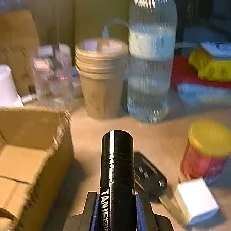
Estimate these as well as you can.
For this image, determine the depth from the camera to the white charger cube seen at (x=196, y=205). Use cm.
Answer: Its depth is about 19.9 cm.
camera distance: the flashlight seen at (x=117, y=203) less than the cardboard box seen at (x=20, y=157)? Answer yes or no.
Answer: yes
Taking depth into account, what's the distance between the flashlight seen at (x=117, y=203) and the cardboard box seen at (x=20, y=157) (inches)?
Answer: Roughly 8.2 in.
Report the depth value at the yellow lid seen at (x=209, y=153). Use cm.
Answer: About 21.0 cm from the camera.
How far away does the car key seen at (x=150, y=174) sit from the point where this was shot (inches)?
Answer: The camera is 9.4 in from the car key seen at (x=150, y=174).
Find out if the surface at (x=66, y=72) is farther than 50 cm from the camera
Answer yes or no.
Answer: no
